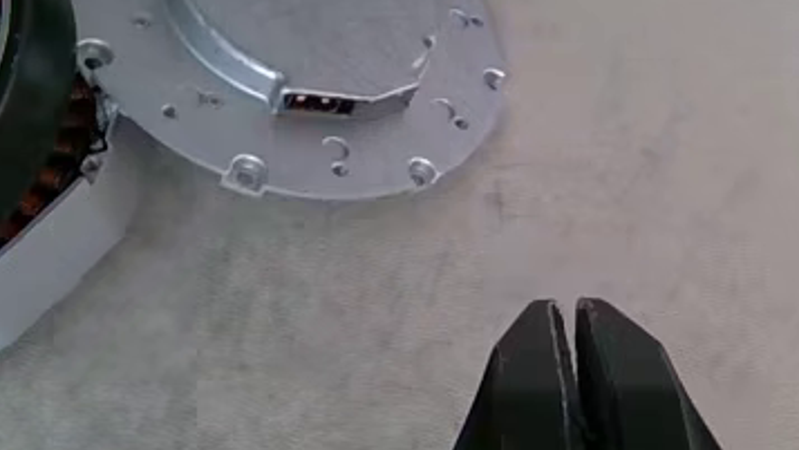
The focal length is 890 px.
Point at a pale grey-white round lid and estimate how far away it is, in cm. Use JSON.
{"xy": [276, 16], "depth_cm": 17.6}
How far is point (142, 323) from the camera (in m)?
0.173
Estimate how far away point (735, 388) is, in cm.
18.2
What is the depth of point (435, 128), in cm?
19.2
